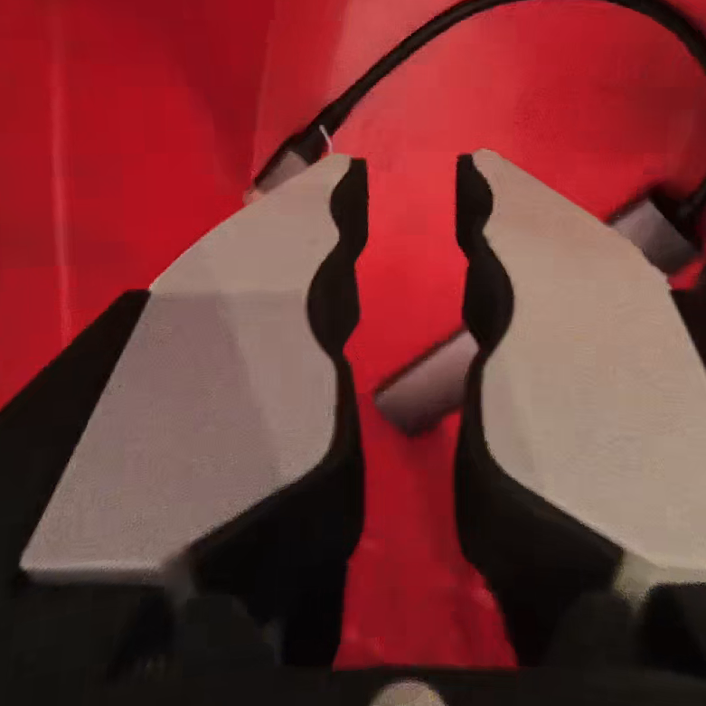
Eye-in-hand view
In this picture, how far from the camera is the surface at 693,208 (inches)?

6.8in

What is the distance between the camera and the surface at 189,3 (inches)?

6.1in

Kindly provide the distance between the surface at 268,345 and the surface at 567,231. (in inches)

1.8in

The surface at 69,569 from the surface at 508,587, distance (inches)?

1.6in

